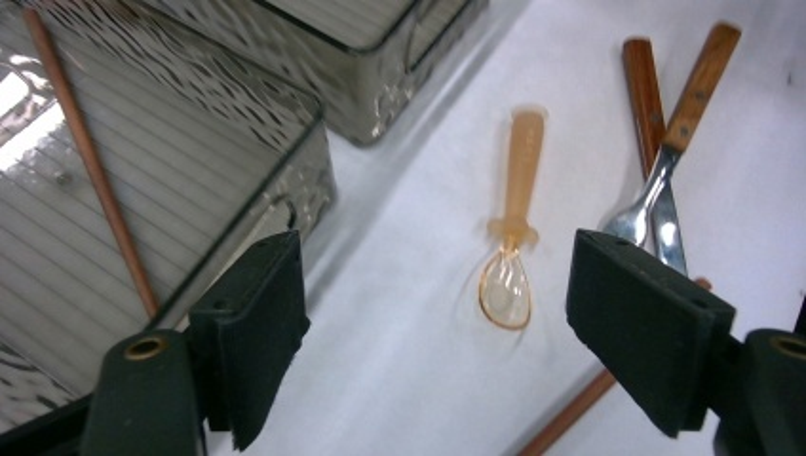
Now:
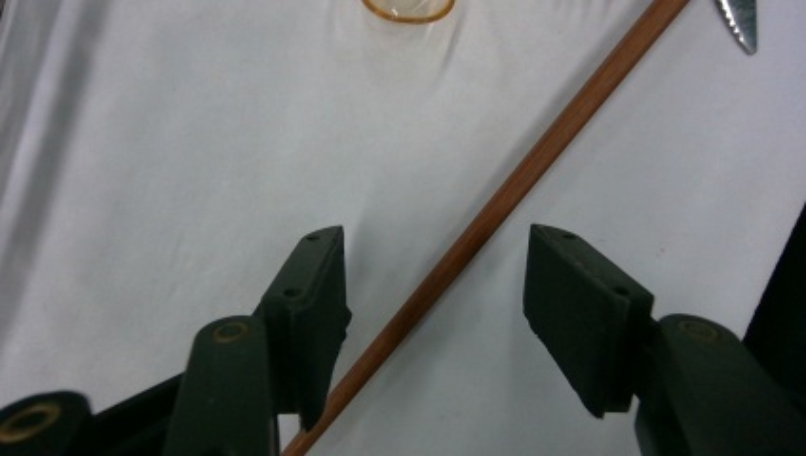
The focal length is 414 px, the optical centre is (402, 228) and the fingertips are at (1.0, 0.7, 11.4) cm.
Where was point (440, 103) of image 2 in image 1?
[511, 368]
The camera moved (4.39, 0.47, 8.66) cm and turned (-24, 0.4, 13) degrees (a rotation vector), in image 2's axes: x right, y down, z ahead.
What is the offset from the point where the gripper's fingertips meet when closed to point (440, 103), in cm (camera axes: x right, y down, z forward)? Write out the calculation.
Match in image 1: (511, 368)
Lens distortion: small
With the camera's turn undone = (511, 368) rotated by (24, -0.4, -13) degrees = (512, 164)
Parallax in x = 512 - 440 = 72 px
Pixels from centre = 512 - 402 = 110 px
Depth = (focal length * move right - pixels from centre * move ahead) / parallax = (414 * 4.39 - 110 * 8.66) / 72 = (1817.46 - 952.6) / 72 = 864.86 / 72 = 12.0 cm
Right of the camera = (x - centre x) * depth / focal length = (440 - 402) * 12.0 / 414 = 1.1 cm
Down from the camera = (y - centre y) * depth / focal length = (103 - 228) * 12.0 / 414 = -3.6 cm
From the fingertips = (right, down, depth) - fingertips = (1.1, -3.6, 12.0) - (1.0, 0.7, 11.4) = (0.1, -4.3, 0.6) cm
Between the fingers? no
